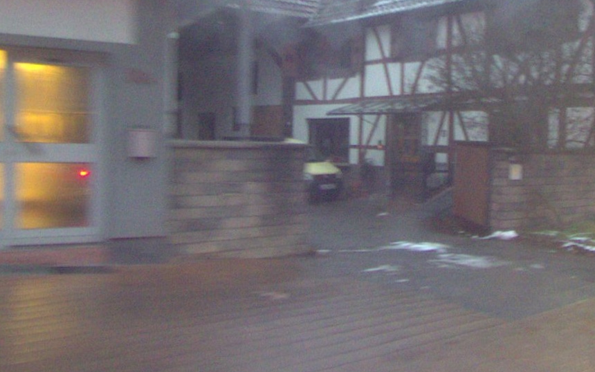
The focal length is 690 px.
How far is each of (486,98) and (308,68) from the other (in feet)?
30.3

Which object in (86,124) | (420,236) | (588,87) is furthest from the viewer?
(588,87)

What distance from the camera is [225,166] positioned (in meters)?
8.06

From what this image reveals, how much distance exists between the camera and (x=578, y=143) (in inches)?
467

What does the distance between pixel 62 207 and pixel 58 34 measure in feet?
5.67

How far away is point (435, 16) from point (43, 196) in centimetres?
1162

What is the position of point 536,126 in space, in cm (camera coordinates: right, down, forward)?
(441, -106, 1246)

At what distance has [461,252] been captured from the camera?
366 inches

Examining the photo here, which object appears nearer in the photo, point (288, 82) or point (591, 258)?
point (591, 258)

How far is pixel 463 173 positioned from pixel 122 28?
305 inches

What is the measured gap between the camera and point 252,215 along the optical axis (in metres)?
8.29

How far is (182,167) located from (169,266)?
112cm

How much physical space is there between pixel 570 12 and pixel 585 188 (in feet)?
11.7

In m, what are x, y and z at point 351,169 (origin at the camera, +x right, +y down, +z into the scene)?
(1.51, -0.44, 19.16)

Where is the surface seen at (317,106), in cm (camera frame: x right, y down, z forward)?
(60, -229, 2033)

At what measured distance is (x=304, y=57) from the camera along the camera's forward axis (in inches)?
821

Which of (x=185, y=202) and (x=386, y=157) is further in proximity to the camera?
(x=386, y=157)

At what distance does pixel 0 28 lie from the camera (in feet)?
21.9

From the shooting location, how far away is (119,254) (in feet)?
24.1

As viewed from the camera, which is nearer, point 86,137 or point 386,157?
point 86,137

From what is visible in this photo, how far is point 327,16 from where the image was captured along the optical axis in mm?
19667

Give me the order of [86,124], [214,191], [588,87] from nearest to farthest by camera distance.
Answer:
[86,124] < [214,191] < [588,87]

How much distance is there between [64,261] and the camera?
7.12 metres
